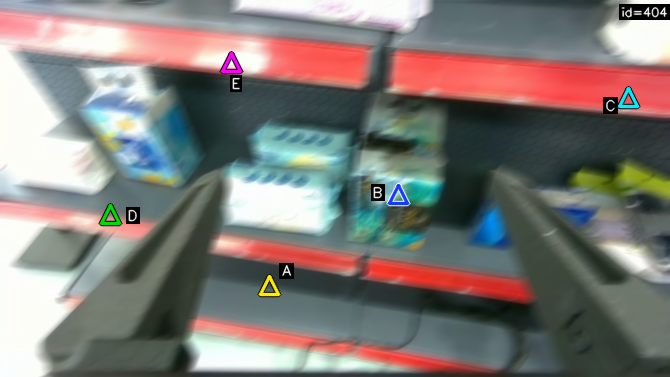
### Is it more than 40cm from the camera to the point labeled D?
yes

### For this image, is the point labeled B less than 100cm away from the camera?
yes

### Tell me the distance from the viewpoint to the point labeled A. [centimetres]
99.1cm

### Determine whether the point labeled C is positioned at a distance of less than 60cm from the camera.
yes

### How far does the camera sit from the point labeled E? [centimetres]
37.2cm

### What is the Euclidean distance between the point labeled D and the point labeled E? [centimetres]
53.0cm

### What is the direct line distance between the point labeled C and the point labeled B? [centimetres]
29.7cm

